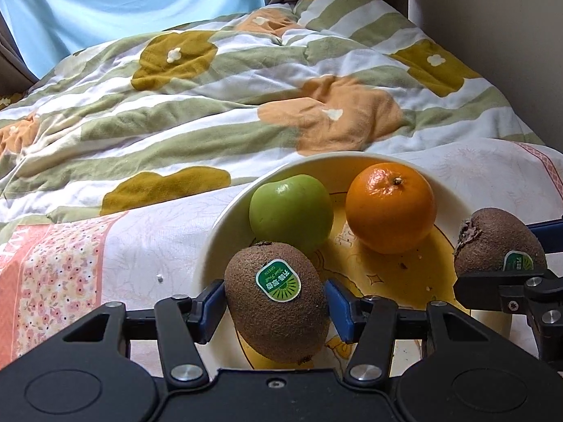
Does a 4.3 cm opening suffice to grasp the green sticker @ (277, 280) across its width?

Yes.

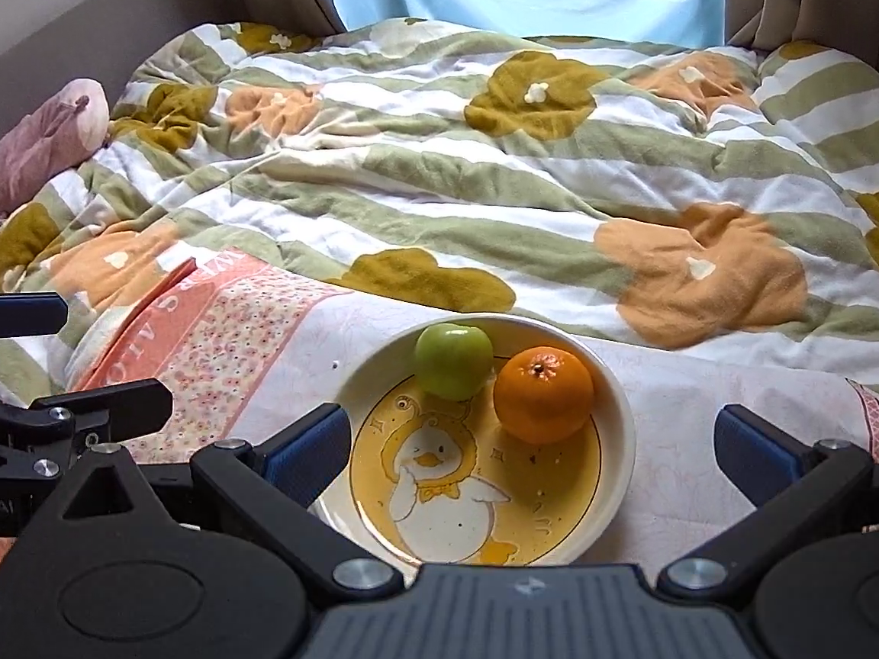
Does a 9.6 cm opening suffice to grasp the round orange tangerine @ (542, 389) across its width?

Yes.

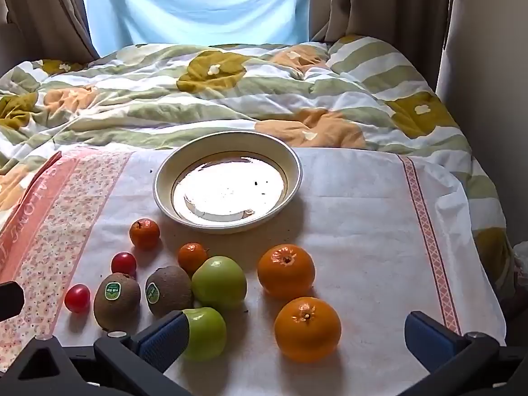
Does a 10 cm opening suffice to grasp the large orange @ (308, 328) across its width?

Yes.

